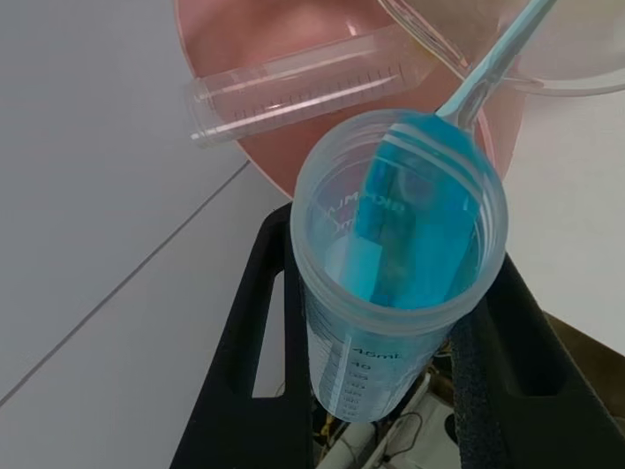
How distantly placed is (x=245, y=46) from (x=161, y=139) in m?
0.12

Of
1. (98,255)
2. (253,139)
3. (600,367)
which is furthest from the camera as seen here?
(600,367)

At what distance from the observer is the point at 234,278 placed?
52.5 cm

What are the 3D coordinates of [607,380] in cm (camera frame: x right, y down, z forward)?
(89.2, 44.0, 168.6)

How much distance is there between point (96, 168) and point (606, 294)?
298 mm

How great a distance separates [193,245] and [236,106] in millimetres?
216

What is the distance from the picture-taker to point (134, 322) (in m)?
0.43

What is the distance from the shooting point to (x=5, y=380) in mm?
354

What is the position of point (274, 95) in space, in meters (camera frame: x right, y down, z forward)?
(-0.017, -0.060, 0.249)

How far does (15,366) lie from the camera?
13.98 inches

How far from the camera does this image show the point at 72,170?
319 millimetres

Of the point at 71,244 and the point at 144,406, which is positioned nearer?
the point at 71,244

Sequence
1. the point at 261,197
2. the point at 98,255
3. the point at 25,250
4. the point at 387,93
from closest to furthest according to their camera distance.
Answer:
the point at 387,93 < the point at 25,250 < the point at 98,255 < the point at 261,197

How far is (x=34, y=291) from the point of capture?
1.110ft

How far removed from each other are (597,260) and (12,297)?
32.4 centimetres

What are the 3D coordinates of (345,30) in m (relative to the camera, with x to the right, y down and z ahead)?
(0.016, -0.097, 0.271)

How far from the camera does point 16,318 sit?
13.26 inches

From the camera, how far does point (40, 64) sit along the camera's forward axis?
0.27m

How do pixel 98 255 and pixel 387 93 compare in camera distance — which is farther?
pixel 98 255

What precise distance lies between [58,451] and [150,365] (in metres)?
0.09

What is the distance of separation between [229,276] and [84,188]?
0.20 m

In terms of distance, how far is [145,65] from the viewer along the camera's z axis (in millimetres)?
324

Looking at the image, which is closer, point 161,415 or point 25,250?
point 25,250
